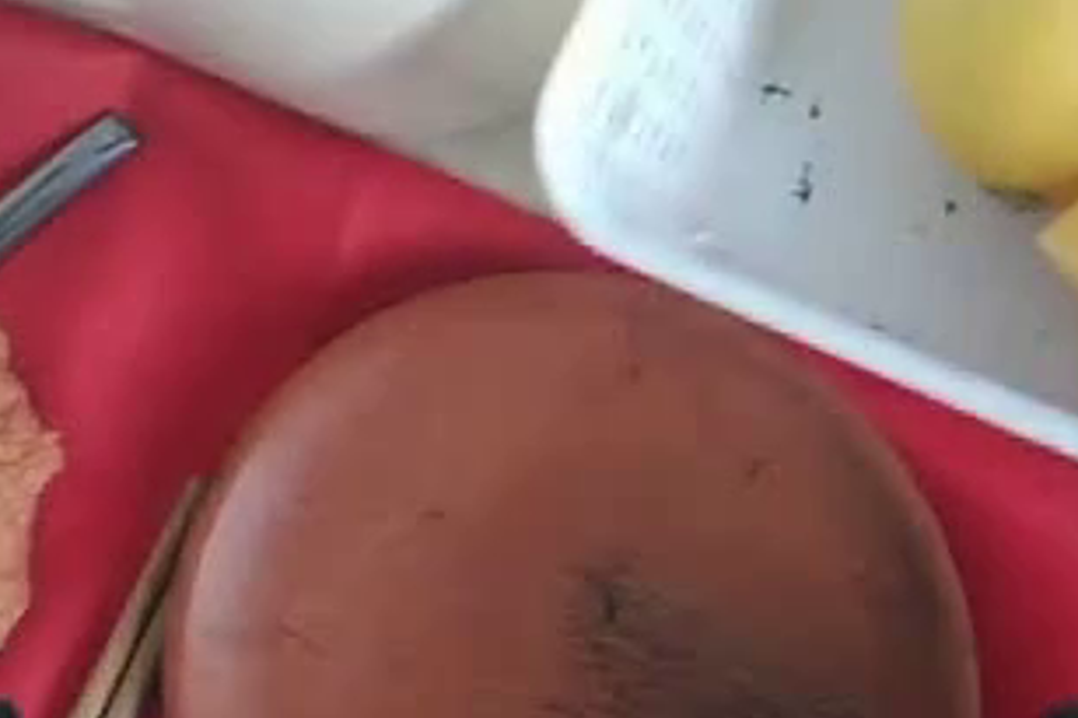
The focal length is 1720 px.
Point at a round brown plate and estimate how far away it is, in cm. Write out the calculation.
Position in the image: (568, 674)
Edges: (166, 688), (978, 688)
Apparent size = 978 − 166 = 812 px
True size ≈ 14.9 cm
Distance = focal length × true size ÷ apparent size = 1720 × 14.9 ÷ 812 = 31.6 cm
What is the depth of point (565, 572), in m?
0.321
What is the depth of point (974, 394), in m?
0.234
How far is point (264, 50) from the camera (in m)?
0.273
